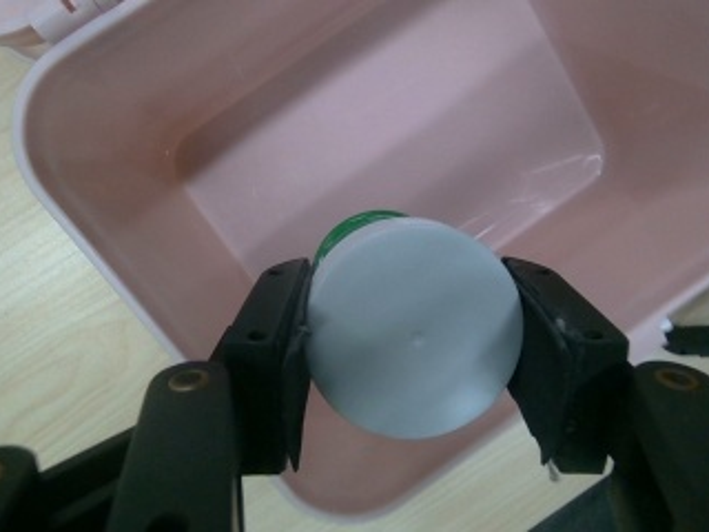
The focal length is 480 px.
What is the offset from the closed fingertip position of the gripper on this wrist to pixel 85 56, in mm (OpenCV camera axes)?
(-79, -61, 9)

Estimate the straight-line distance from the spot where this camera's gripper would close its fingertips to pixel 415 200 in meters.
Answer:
0.156

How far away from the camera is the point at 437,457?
0.152 metres

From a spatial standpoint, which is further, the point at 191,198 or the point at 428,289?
the point at 191,198

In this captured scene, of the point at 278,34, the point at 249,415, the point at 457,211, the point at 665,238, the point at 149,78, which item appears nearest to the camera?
the point at 249,415

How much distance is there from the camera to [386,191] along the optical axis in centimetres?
25.9

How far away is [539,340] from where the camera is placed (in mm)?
81

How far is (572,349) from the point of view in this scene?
72 mm

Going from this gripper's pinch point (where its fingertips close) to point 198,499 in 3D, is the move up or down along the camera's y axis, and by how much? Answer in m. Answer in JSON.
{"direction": "down", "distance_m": 0.016}

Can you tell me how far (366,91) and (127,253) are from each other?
6.14 inches

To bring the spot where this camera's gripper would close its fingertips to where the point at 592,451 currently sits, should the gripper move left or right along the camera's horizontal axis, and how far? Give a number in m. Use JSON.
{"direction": "right", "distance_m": 0.027}

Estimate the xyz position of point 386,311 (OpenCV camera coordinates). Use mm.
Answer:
(6, 8, 84)

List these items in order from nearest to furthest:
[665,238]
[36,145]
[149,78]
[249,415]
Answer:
1. [249,415]
2. [36,145]
3. [149,78]
4. [665,238]

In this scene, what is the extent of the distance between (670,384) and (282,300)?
2.42 inches

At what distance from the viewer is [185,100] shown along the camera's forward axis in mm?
230

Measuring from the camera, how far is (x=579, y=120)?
0.265 metres

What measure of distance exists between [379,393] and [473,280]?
26mm

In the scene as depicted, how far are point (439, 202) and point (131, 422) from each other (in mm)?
207

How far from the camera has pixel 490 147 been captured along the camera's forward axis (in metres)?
0.262

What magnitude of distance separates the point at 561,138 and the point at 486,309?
0.217 m

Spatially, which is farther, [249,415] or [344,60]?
[344,60]

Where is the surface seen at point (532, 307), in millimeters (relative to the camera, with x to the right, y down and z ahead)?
(31, 7, 84)

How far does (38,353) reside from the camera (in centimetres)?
25.1

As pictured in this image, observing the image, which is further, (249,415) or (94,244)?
(94,244)

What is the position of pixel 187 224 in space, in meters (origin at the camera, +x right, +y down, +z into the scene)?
(-0.078, -0.019, 0.225)

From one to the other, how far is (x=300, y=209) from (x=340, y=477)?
0.140 metres

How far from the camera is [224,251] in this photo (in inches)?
9.86
